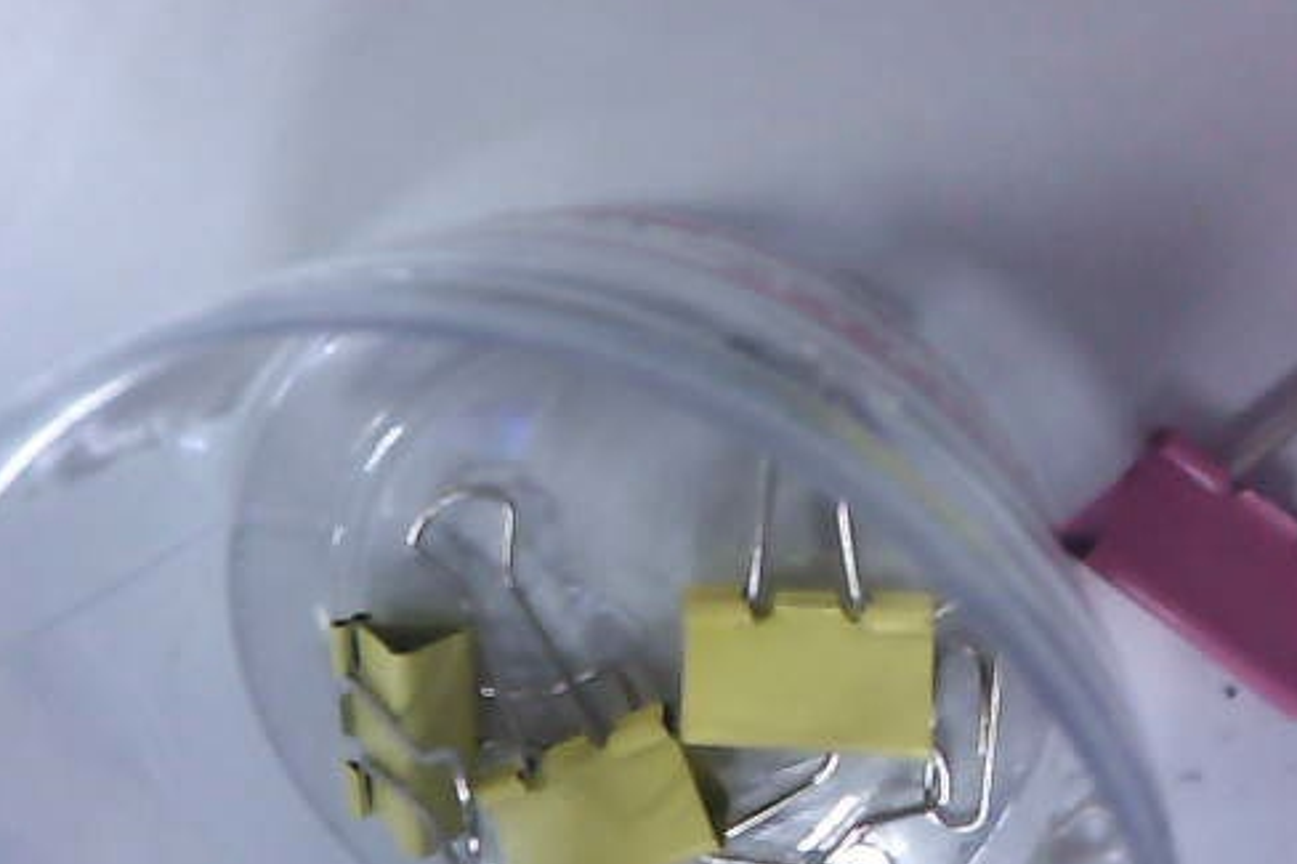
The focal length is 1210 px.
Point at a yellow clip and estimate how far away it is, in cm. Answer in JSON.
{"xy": [615, 812], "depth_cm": 14.1}
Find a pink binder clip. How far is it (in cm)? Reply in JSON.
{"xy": [1247, 575], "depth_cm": 11.8}
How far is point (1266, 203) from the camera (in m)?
0.116
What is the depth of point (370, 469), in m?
0.149
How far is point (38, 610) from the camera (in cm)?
16.8
